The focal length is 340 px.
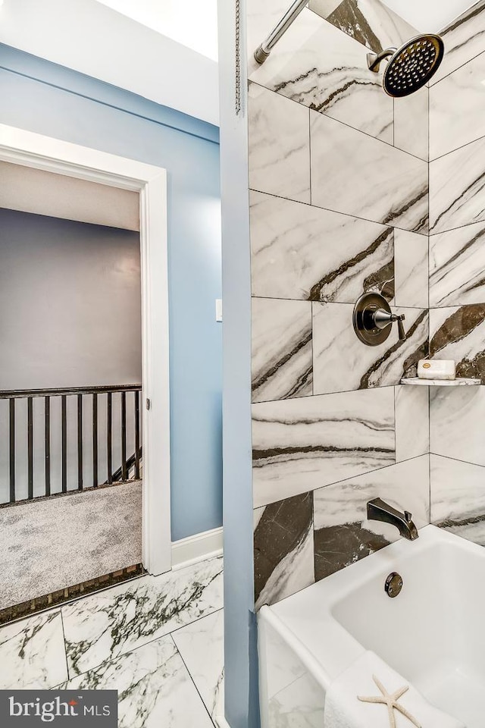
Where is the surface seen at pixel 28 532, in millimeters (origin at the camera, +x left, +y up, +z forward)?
(1568, -1235, 2496)

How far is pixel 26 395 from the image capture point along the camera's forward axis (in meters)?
3.10

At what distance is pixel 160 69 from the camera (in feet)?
5.44

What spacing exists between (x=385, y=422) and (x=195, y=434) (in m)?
1.18

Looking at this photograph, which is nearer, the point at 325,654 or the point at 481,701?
the point at 325,654

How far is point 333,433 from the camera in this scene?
3.66ft

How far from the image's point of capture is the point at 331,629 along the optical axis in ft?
2.89

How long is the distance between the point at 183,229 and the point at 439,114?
1.32m

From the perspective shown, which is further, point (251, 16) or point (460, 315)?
point (460, 315)

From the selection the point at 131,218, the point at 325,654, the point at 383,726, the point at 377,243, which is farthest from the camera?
the point at 131,218

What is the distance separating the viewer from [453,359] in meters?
1.35

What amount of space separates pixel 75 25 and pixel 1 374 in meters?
3.10

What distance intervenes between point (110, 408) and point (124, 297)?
152 centimetres

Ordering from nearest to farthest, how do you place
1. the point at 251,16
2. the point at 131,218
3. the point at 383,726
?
the point at 383,726 → the point at 251,16 → the point at 131,218

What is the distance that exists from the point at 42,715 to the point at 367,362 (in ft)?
5.39

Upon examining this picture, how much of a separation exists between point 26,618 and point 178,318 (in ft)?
5.51

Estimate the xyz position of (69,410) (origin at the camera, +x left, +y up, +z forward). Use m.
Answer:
(1.90, -0.51, 3.74)

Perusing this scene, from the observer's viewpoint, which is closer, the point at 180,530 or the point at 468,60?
the point at 468,60

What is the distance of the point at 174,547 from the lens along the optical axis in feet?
6.57

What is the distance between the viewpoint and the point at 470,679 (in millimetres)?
1131

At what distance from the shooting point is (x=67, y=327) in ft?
12.4

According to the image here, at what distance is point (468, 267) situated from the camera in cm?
130

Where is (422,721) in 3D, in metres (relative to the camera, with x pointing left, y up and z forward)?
(-0.33, -0.66, 0.63)
